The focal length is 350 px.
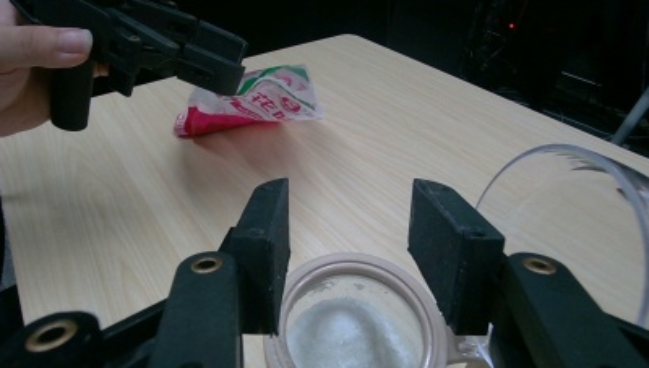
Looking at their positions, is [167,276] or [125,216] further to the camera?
[125,216]

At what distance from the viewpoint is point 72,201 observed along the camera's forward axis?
1.083ft

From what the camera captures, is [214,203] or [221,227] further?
[214,203]

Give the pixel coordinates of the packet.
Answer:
(253, 104)

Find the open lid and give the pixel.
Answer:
(576, 226)

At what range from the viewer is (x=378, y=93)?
519mm

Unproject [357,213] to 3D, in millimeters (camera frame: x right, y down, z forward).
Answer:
(31, 28, 334)

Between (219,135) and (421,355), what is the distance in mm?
344

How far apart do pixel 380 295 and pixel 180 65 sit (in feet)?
0.627

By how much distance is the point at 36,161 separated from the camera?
37.2 cm

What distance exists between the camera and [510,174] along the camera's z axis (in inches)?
5.40

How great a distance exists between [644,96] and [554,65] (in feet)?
1.080

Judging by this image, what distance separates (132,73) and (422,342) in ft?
0.730

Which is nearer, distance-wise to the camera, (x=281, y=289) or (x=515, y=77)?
(x=281, y=289)

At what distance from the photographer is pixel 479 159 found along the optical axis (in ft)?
1.336

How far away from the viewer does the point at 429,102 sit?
1.658 ft

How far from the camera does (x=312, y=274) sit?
0.565 ft

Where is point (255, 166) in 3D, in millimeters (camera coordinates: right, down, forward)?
(-74, -19, 380)

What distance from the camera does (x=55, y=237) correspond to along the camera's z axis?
29.8 cm
